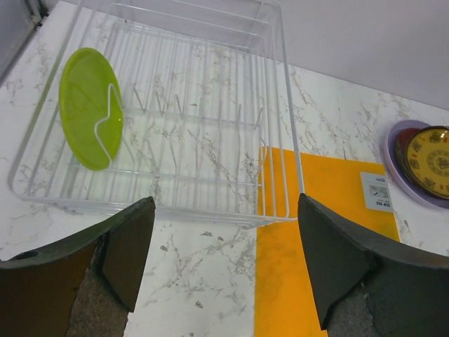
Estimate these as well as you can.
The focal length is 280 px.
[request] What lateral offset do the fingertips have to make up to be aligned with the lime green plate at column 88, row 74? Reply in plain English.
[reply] 6.5 inches left or so.
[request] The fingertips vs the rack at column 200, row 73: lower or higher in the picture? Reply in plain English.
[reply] In the picture, the fingertips appear lower than the rack at column 200, row 73.
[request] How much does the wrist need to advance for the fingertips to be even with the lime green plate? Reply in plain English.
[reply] Approx. 8.5 inches.
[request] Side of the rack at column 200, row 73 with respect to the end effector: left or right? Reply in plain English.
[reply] Easy: left.
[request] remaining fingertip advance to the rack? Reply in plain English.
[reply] Estimated 15.5 inches.
